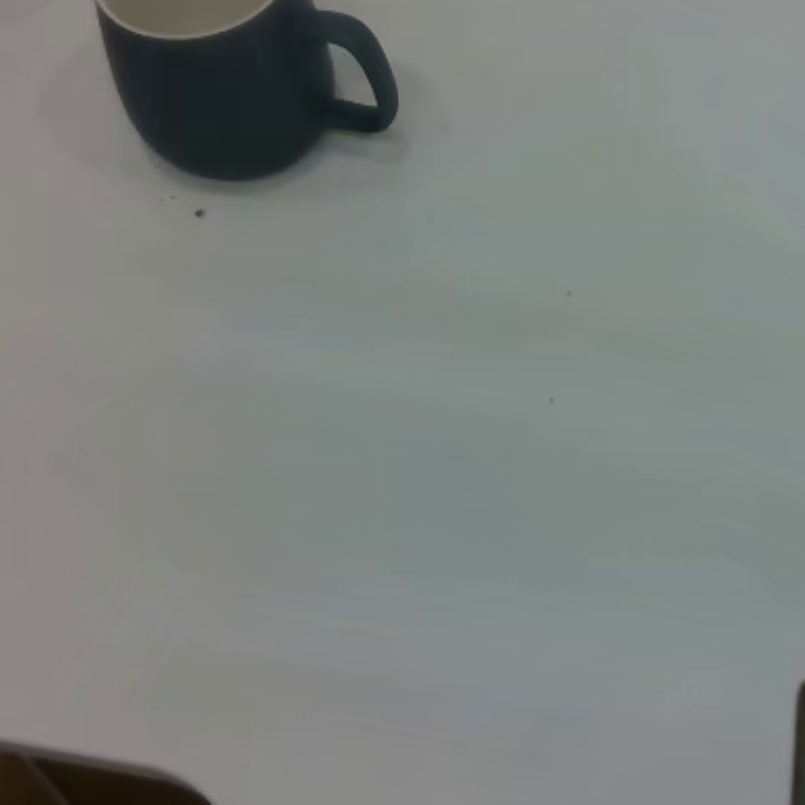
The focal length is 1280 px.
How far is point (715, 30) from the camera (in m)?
0.627
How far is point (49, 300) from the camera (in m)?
0.557
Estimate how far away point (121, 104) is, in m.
0.609
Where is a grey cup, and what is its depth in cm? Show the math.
Location: (209, 83)
Endpoints: (117, 86), (314, 6)
Span in pixels = sqrt((314 - 117)**2 + (86 - 6)**2) = 213 px
Actual span ~ 9.2 cm
Depth = focal length * actual span / span in pixels = 1280 * 9.2 / 213 = 55.3 cm
